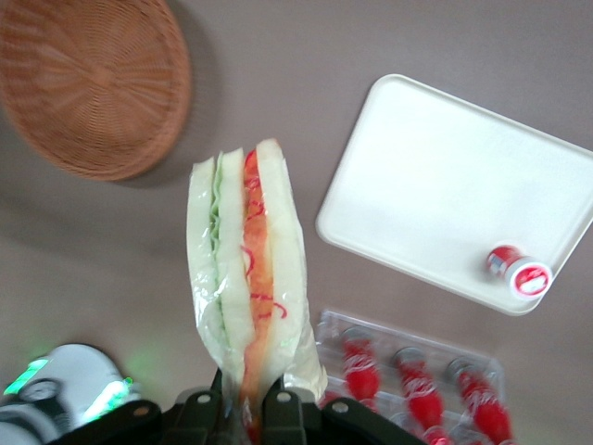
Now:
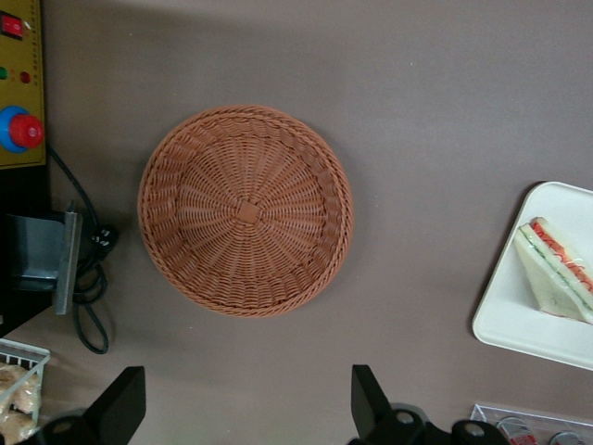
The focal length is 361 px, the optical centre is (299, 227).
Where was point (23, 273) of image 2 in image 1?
out of view
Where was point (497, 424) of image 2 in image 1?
[344, 331]
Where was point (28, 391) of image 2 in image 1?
out of view
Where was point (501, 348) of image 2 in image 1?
[349, 251]
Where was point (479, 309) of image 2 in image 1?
[324, 208]
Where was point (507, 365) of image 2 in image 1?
[354, 270]
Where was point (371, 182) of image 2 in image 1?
[223, 59]
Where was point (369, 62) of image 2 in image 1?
out of view
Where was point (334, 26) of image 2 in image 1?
out of view
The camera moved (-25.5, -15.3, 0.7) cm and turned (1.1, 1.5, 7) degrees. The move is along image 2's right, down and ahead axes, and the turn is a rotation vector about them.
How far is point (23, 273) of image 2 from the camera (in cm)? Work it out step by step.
Same point in image 1: out of view, so can't triangulate
Depth: about 49.8 cm
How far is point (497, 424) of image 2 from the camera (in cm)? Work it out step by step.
Same point in image 1: (344, 331)
Lens distortion: small
Without the rotation = (344, 331) rotated by (-1.1, -1.5, -7) degrees = (347, 332)
Disparity in x = 347 - 497 = -150 px
Pixels from centre = 347 - 299 = 48 px
Depth = (focal length * move right - pixels from centre * move ahead) / disparity = (361 * (-25.5) - 48 * 0.7) / (-150) = (-9205.5 - 33.6) / (-150) = -9239.1 / (-150) = 61.6 cm
